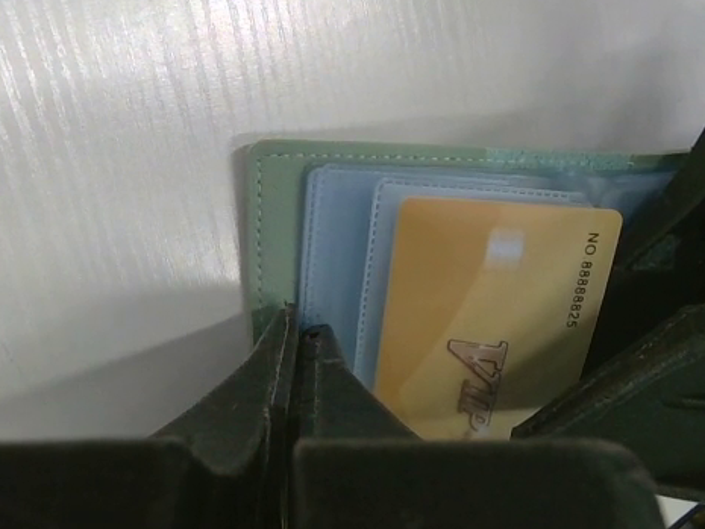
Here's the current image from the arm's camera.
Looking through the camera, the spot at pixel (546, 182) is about 155 mm away.
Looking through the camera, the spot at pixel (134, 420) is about 136 mm away.
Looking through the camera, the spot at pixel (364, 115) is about 155 mm away.
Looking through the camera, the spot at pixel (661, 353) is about 122 mm away.
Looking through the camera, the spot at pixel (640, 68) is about 208 mm away.
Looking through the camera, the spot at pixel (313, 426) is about 82 mm away.
